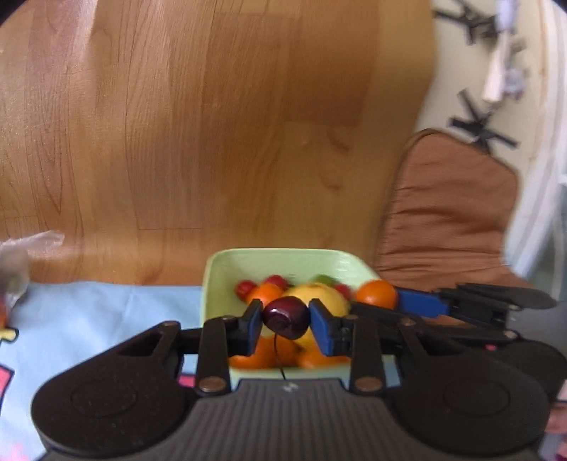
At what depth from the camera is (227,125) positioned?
0.252 m

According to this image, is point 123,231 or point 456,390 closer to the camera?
point 456,390

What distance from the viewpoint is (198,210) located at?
0.304 meters

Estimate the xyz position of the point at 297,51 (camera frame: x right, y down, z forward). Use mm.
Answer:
(8, -196, 217)

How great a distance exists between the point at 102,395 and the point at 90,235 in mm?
328

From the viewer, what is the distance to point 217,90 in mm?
227

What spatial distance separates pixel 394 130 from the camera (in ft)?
0.968

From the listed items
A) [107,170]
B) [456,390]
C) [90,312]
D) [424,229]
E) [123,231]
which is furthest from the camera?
[424,229]

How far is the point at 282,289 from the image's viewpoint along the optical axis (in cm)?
26.4

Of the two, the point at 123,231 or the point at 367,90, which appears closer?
the point at 367,90

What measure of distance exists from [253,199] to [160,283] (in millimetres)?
154

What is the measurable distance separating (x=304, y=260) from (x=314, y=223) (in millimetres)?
65

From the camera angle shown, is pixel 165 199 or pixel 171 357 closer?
pixel 171 357

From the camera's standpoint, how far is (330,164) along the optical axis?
0.310 m

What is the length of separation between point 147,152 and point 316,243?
0.250 metres

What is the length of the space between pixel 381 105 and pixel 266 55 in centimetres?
14.4

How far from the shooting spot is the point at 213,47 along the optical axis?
201mm

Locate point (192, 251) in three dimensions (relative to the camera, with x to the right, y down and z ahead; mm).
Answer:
(-125, 10, 320)

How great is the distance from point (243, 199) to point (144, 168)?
0.412 feet

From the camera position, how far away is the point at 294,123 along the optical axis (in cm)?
26.7

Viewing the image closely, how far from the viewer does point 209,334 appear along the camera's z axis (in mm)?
89

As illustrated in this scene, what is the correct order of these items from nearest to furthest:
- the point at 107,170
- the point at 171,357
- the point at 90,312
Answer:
the point at 171,357
the point at 90,312
the point at 107,170

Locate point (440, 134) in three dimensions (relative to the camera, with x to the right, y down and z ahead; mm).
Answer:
(214, -156, 310)
